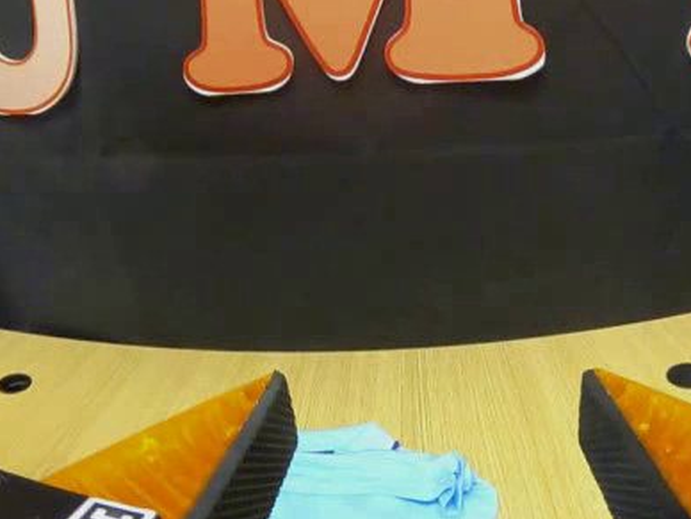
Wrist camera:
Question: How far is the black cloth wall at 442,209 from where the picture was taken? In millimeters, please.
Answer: Somewhere near 602 millimeters.

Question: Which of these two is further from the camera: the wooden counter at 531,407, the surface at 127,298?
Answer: The surface at 127,298, by depth.

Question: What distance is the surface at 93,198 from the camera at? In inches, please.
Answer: Its depth is about 25.6 inches.

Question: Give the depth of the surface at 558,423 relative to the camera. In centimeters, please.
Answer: 53.6 centimeters or so.

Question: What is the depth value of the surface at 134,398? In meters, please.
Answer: The camera is 0.659 meters from the surface at 134,398.

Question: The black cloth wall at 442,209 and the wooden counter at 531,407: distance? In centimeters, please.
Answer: I'd say 26.1 centimeters.

